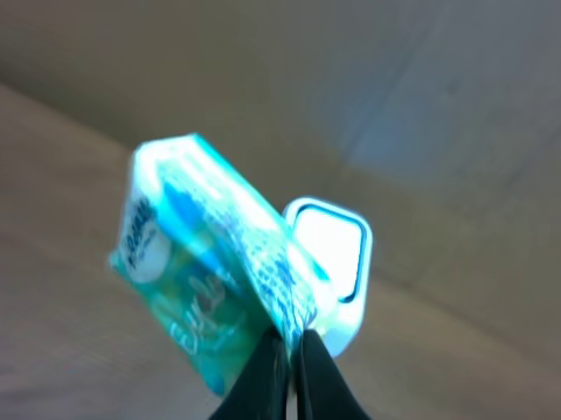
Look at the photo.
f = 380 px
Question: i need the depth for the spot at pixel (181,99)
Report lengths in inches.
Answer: 15.8 in

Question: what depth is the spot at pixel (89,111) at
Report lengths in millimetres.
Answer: 448 mm

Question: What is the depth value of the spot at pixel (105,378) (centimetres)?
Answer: 28.1 cm

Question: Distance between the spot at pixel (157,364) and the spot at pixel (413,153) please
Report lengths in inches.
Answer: 11.3 in

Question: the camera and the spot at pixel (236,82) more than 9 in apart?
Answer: Yes

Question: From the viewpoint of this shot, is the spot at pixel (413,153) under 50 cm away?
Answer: Yes

